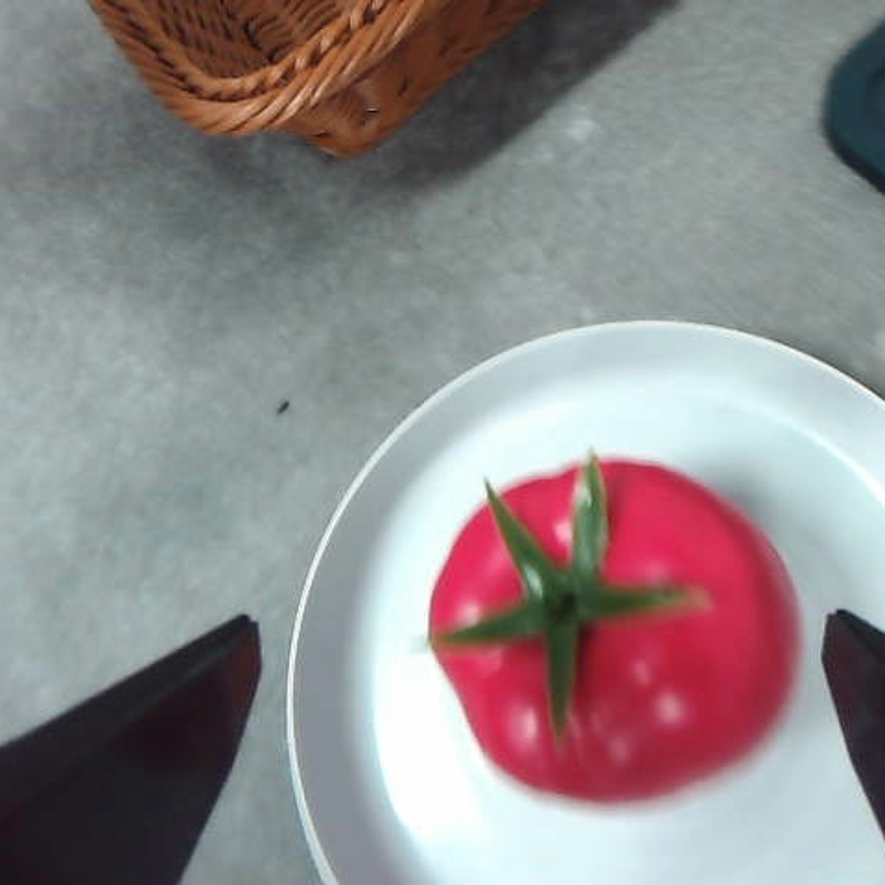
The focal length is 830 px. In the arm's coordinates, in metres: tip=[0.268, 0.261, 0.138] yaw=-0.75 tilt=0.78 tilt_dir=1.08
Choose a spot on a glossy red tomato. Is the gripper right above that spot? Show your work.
Glossy red tomato: at (681, 683)
Spot straight below the gripper: (601, 673)
Offset right in the image ≈ 0.015 m
Offset up in the image ≈ -0.002 m
Image right, in the arm's axes = (cos(yaw), sin(yaw)) = (cos(-0.75), sin(-0.75)) = (0.732, -0.682)
Image up, in the arm's axes = (-sin(yaw), cos(yaw)) = (0.682, 0.732)
Move = offset right × image right + offset up × image up = 0.015 × (0.732, -0.682) + (-0.002) × (0.682, 0.732) = (0.010, -0.012) m
Target = tip + move = (0.268, 0.261) + (0.010, -0.012) = (0.278, 0.249) m
Length of the move = √(0.010² + (-0.012)²) = 0.016 m
Lined up (within 0.02 m)? 0.016 < 0.02, so yes
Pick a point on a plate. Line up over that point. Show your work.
Plate: at (878, 526)
Spot straight below the gripper: (601, 673)
Offset right in the image ≈ 0.064 m
Offset up in the image ≈ 0.043 m
Image right, in the arm's axes = (cos(yaw), sin(yaw)) = (cos(-0.75), sin(-0.75)) = (0.732, -0.682)
Image up, in the arm's axes = (-sin(yaw), cos(yaw)) = (0.682, 0.732)
Move = offset right × image right + offset up × image up = 0.064 × (0.732, -0.682) + 0.043 × (0.682, 0.732) = (0.076, -0.012) m
Target = tip + move = (0.268, 0.261) + (0.076, -0.012) = (0.344, 0.249) m
Length of the move = √(0.076² + (-0.012)²) = 0.077 m
Lined up to begin with (within 0.02 m)? 0.077 ≥ 0.02, so no
